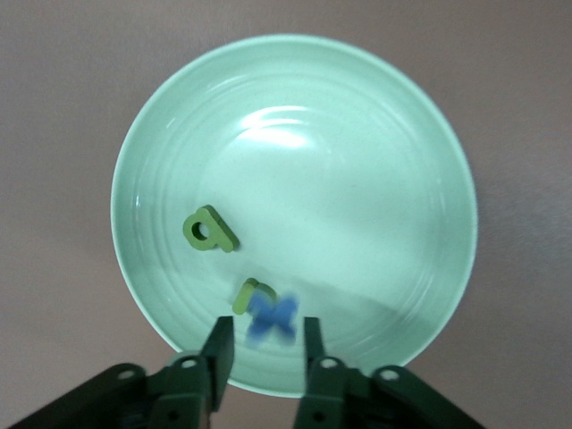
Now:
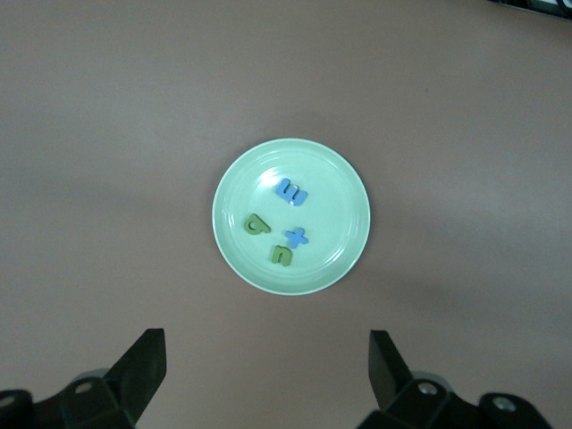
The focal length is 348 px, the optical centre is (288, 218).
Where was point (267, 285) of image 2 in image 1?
hidden
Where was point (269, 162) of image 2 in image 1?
[256, 94]
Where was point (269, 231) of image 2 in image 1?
[235, 247]
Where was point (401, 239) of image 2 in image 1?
[523, 315]
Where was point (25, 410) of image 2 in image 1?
on the gripper
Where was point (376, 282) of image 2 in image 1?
[444, 390]
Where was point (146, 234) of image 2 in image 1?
[7, 209]
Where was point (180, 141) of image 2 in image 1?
[75, 25]
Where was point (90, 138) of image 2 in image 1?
out of view
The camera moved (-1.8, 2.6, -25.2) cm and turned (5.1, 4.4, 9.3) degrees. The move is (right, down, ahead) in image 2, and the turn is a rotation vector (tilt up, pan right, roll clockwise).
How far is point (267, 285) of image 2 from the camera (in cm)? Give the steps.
Same point in image 1: hidden, so can't triangulate
Estimated depth: about 45.5 cm
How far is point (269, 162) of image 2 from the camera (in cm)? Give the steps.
Same point in image 1: (256, 94)
Lens distortion: small
With the camera's turn undone = (256, 94) rotated by (-5.1, -4.4, -9.3) degrees = (213, 135)
Parallax in x = 213 - 269 = -56 px
Pixels from centre = 213 - 288 = -75 px
Depth = (focal length * move right - pixels from centre * move ahead) / parallax = (348 * (-1.8) - (-75) * (-25.2)) / (-56) = (-626.4 - 1890) / (-56) = -2516.4 / (-56) = 44.9 cm
